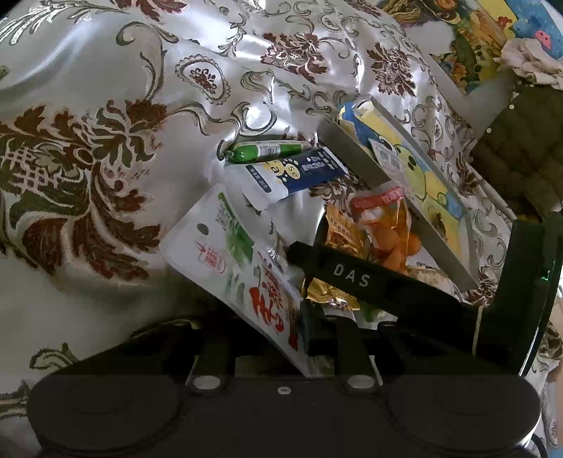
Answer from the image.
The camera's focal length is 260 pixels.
<question>In this picture, how far from the camera is point column 343, row 85 in inches?</question>
<answer>17.6</answer>
<question>Measure the green stick at column 264, row 152 to point column 403, row 70, straight line. (Unit: inches)</question>
<answer>22.5</answer>
<question>what is distance of the green stick at column 264, row 152 to the camera
(Unit: inches)</question>
<answer>8.6</answer>
<question>How far is point column 90, row 69 from me, looking through this camera in inches?</question>
<answer>4.8</answer>
<question>Is the camera more than 3 inches away from point column 144, row 113?</question>
<answer>Yep.</answer>
<question>Is point column 379, row 177 less than 30 inches from the camera?</question>
<answer>Yep.</answer>
<question>Determine whether point column 403, row 70 is positioned farther from the camera than point column 316, row 189.</question>
<answer>Yep.</answer>
<question>Distance from camera to point column 458, row 187: does it exceed 12 inches?</question>
<answer>Yep.</answer>
